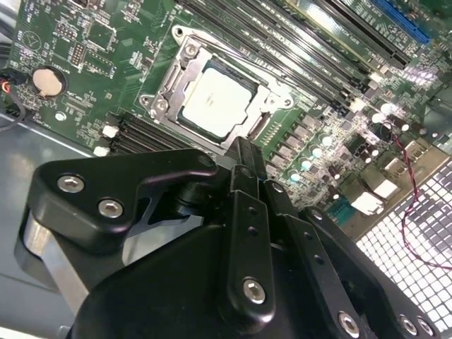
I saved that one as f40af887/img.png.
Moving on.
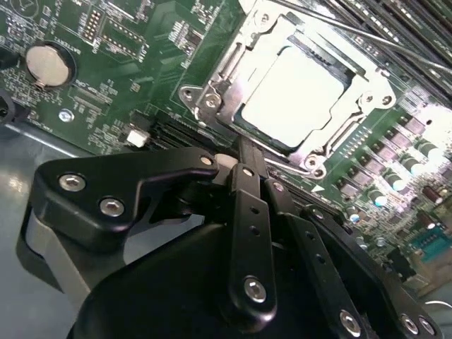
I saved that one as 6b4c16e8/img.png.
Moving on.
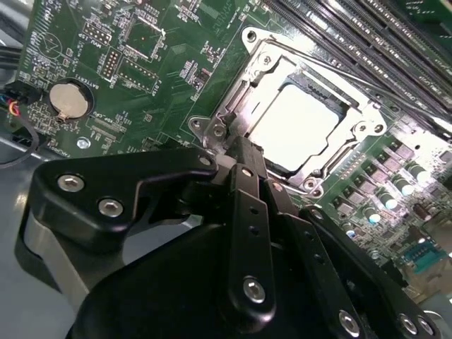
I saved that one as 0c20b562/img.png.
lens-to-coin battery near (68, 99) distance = 152 mm
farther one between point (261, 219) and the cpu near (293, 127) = the cpu near (293, 127)
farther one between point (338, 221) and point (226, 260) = point (338, 221)
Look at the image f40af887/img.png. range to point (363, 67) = 193 mm
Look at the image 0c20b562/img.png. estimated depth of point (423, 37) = 142 mm
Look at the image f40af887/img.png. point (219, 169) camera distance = 121 mm
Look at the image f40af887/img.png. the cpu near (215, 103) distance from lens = 211 mm
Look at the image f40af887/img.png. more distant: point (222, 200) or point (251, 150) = point (251, 150)
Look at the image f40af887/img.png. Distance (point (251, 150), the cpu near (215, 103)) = 72 mm
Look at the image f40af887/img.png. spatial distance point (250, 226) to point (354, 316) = 35 mm
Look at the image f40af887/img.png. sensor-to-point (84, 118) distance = 224 mm
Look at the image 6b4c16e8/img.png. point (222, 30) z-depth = 137 mm
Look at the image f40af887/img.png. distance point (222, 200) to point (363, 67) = 153 mm
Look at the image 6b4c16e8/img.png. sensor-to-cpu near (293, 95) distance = 146 mm
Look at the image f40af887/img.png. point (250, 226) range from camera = 85 mm
